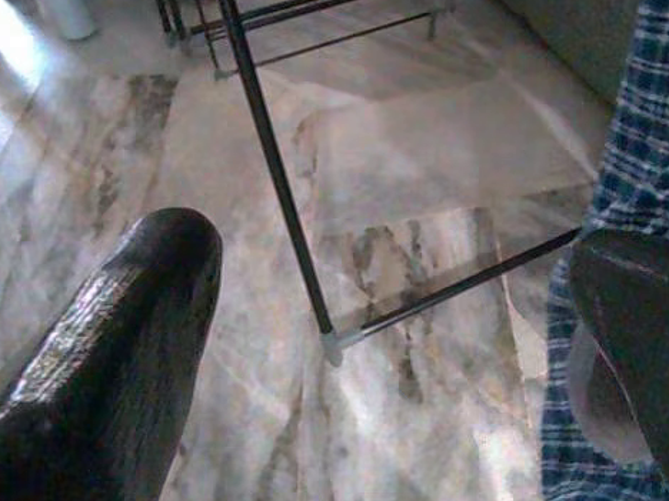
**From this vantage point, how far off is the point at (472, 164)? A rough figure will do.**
Looks like 99 centimeters.

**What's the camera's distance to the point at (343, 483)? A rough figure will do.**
Approximately 73 centimeters.

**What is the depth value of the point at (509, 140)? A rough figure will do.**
101 centimeters.

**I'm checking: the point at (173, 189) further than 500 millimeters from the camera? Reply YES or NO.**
YES.

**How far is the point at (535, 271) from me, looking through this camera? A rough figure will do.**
It's roughly 87 centimeters from the lens.

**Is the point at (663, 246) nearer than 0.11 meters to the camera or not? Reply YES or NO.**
YES.

